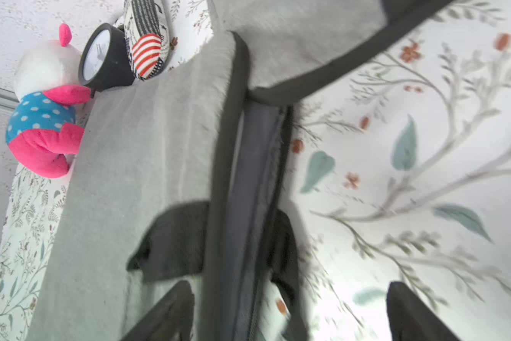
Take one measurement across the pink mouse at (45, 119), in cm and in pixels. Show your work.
Physical size ≈ 21.1 cm
Endpoints: (35, 173), (65, 24)
Apparent size = √((65 - 35)² + (173 - 24)²) = 152 px
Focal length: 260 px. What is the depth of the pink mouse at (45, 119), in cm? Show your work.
Distance from the camera = focal length · physical size / apparent size = 260 · 21.1 / 152 = 36.1 cm
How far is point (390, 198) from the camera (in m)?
0.157
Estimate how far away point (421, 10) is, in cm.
15.2
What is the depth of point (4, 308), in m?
0.412
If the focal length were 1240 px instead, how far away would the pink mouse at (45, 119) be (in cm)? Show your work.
Distance from the camera = focal length · physical size / apparent size = 1240 · 21.1 / 152 = 172.1 cm
